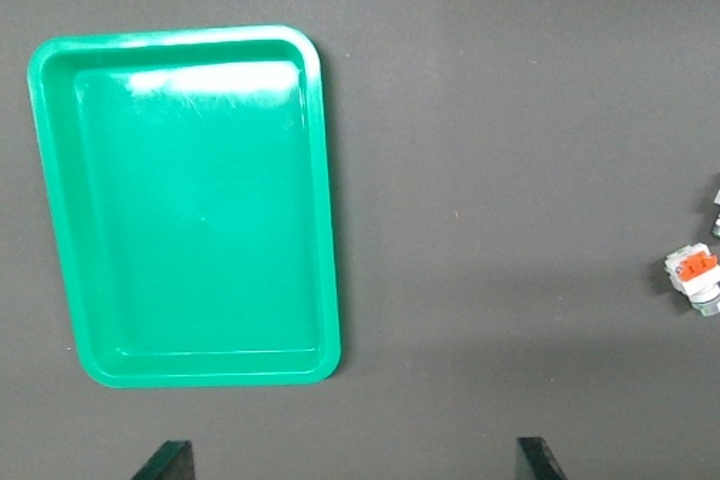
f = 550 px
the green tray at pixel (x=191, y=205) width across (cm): 26.4
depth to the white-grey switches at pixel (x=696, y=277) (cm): 50.1
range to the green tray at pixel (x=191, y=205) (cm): 53.4
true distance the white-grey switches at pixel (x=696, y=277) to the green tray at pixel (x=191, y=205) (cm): 48.1
